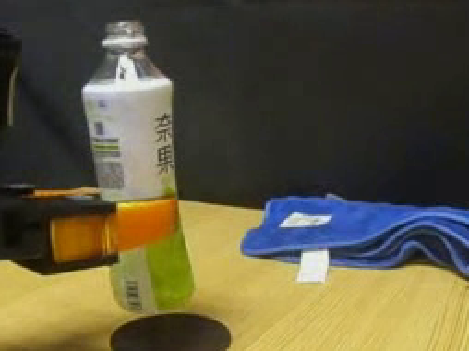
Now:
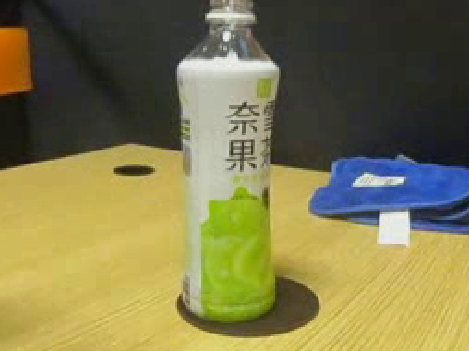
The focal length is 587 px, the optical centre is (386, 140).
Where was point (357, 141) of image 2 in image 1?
[289, 183]
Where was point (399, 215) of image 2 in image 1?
[319, 253]
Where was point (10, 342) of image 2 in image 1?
out of view
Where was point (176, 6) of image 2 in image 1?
hidden
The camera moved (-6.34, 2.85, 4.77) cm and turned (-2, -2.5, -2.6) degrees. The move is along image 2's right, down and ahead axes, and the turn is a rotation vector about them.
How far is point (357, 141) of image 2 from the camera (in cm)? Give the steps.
In image 1: (289, 183)
Lens distortion: too large to triangulate
Depth by eye ≈ 76.4 cm
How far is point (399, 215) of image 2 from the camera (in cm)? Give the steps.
In image 1: (319, 253)
Lens distortion: too large to triangulate
Depth by eye ≈ 60.2 cm
